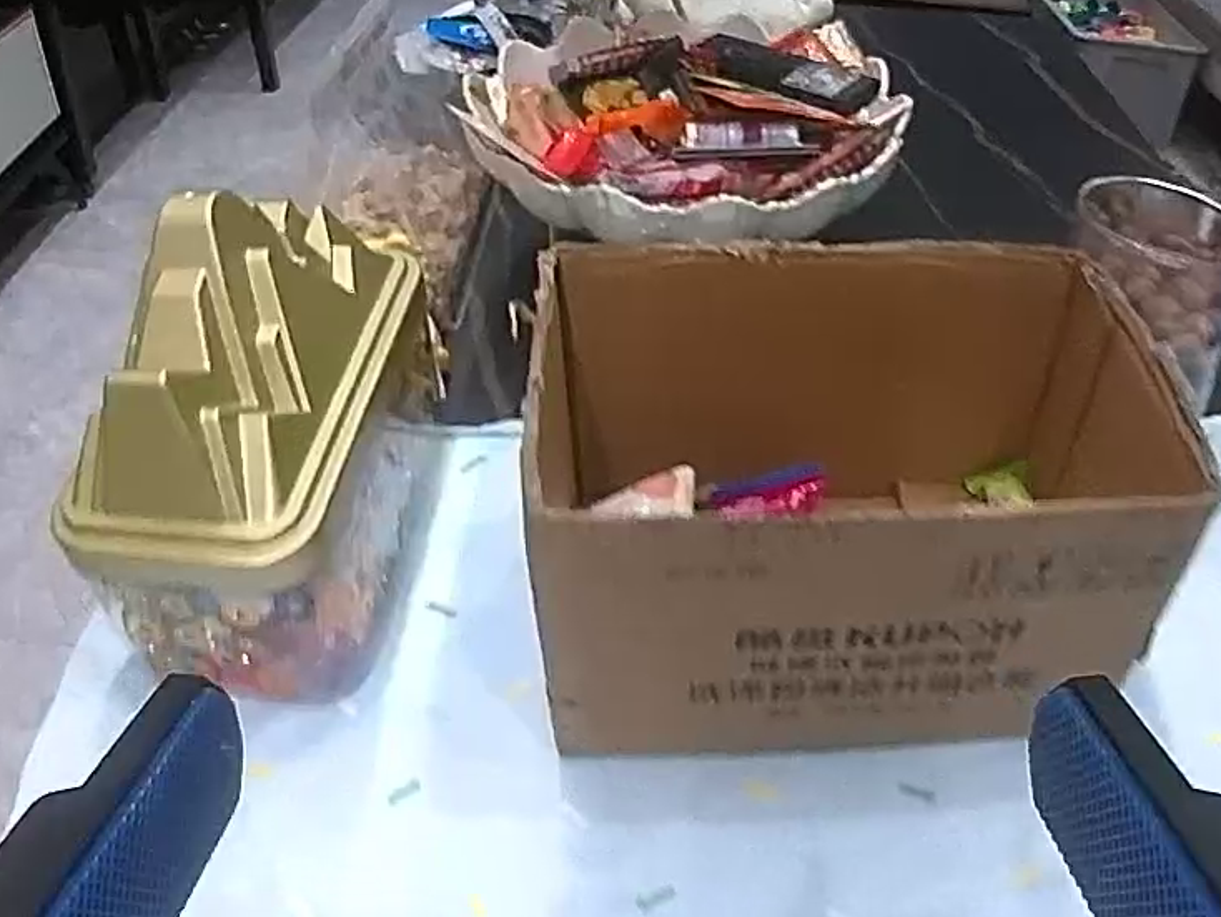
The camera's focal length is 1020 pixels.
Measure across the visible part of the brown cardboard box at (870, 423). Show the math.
True size ≈ 20.2 cm
Edges: (869, 245), (874, 743)
Size in the image = √((874 − 869)² + (743 − 245)²) = 498 px
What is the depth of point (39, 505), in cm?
108.5
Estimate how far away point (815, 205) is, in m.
0.55
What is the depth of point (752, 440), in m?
0.47
